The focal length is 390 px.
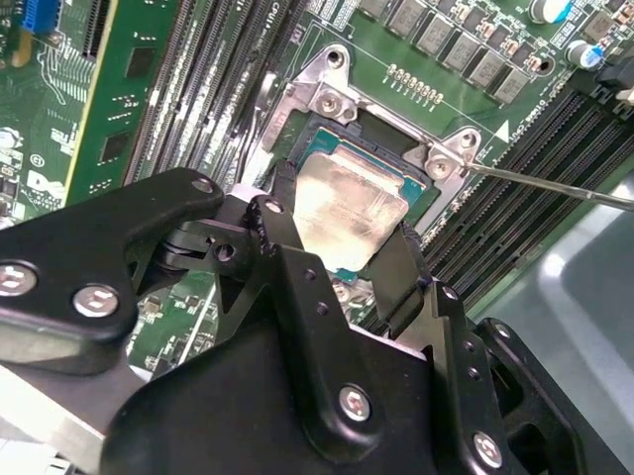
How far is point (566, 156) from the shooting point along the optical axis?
0.14 m

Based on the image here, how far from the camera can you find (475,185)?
0.15 metres

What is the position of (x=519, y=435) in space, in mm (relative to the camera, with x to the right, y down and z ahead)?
(49, 48, 93)

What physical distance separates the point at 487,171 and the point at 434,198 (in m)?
0.03

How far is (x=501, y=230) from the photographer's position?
16.2 cm

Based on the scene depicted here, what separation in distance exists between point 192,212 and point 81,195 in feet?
0.19

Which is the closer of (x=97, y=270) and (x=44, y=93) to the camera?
(x=97, y=270)

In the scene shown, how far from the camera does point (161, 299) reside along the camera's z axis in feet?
0.62

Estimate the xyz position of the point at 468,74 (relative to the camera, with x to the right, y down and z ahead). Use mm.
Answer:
(51, -53, 129)

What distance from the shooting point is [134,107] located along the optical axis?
126 millimetres

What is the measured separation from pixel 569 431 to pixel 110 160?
0.490ft

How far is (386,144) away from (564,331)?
0.10 m

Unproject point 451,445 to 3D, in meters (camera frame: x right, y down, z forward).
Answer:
(0.023, 0.036, 0.066)

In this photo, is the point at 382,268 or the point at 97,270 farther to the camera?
the point at 382,268

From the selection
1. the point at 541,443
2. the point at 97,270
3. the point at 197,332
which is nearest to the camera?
the point at 97,270

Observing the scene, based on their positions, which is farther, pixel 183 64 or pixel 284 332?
pixel 183 64

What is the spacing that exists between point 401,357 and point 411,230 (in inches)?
2.77

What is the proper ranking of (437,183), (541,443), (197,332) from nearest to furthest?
(541,443), (437,183), (197,332)

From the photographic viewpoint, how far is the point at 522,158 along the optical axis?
0.469ft

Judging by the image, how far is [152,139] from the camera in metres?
0.14

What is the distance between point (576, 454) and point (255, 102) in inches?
5.14

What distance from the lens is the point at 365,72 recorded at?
13.1 centimetres

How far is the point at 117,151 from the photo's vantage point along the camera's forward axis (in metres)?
0.13
